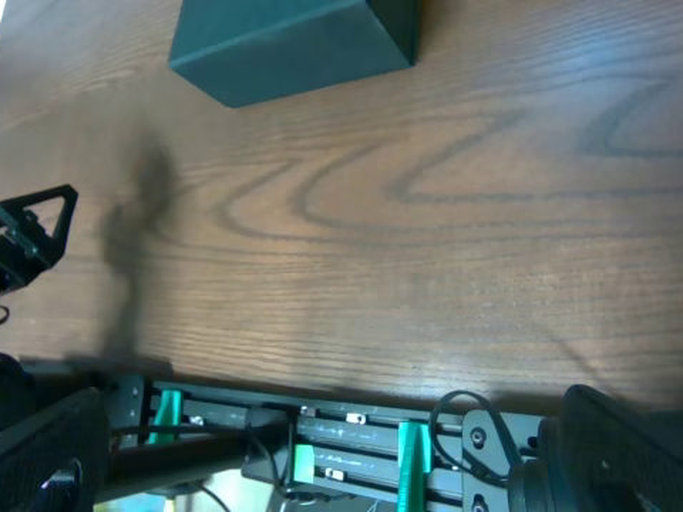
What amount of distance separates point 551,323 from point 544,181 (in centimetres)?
9.5

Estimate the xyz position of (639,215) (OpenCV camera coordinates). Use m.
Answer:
(0.179, -0.024, 0.281)

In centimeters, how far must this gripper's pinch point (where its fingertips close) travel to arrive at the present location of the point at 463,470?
21.7

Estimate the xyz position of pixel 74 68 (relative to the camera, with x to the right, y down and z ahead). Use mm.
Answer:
(-416, -292, 700)

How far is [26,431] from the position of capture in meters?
0.071

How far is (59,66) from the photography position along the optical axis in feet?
2.390

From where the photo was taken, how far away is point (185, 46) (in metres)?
0.402

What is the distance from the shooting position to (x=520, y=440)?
0.265 metres

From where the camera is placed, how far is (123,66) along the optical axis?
625 millimetres

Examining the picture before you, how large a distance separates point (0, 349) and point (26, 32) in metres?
0.595

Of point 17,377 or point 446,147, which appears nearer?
point 446,147

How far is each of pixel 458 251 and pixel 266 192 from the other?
0.197 m

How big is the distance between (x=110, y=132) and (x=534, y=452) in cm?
60.9

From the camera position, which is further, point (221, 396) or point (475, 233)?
point (221, 396)

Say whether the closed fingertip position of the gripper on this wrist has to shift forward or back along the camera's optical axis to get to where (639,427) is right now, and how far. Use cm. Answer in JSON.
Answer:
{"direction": "back", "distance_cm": 2.0}

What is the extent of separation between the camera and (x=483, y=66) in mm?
353

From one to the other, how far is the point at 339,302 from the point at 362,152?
5.03 inches

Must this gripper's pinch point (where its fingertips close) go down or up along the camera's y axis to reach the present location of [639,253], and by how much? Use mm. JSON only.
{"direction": "up", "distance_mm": 36}

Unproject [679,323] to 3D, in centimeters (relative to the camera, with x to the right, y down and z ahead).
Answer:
(18.8, 3.8, 26.1)

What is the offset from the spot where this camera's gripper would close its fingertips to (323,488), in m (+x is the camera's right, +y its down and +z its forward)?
(-0.010, 0.134, 0.238)

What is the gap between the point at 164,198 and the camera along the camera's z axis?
517 mm

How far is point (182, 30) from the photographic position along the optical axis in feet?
1.342

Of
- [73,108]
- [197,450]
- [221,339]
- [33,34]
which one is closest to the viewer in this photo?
[197,450]

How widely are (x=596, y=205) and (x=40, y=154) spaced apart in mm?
757

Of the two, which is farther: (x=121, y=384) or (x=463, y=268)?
(x=121, y=384)

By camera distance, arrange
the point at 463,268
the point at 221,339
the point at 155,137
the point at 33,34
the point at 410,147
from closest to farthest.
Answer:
the point at 463,268, the point at 410,147, the point at 221,339, the point at 155,137, the point at 33,34

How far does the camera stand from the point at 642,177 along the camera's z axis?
0.934 feet
